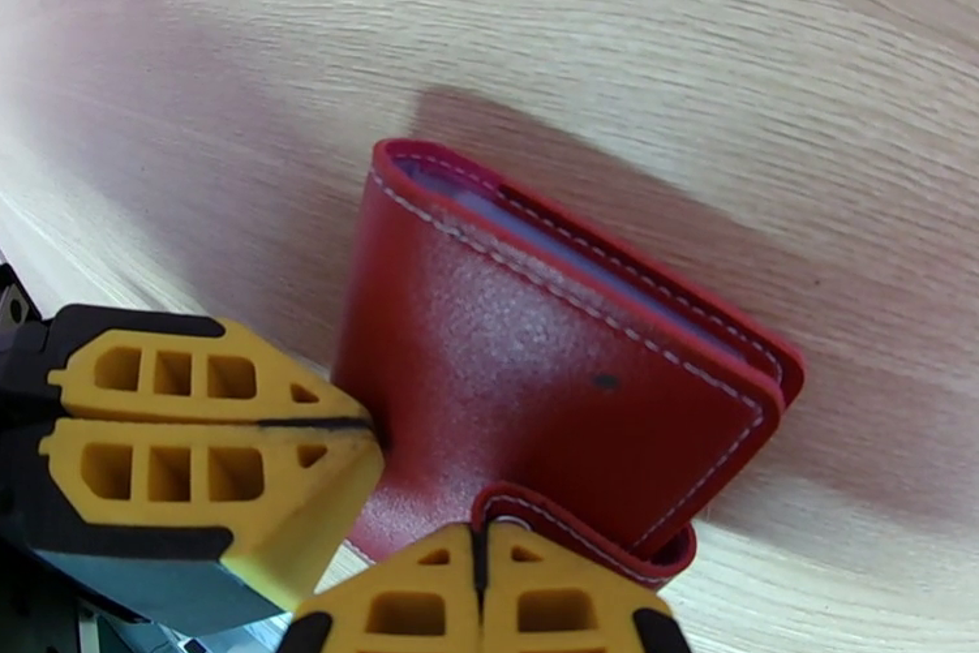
### Are my fingertips within 9cm of the card holder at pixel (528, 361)?
Yes.

